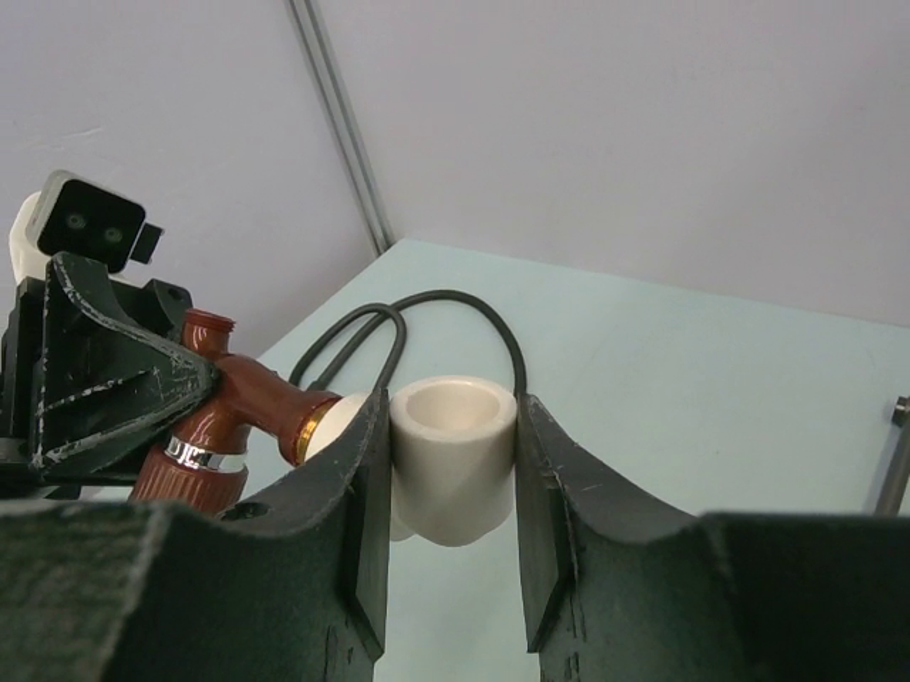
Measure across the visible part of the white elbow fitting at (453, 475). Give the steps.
Real span ≈ 4.4 cm
Edges: (453, 375), (453, 546)
Span in the image = 546 - 375 = 171 px
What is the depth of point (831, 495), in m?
0.450
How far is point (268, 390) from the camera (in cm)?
19.3
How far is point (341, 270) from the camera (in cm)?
92.3
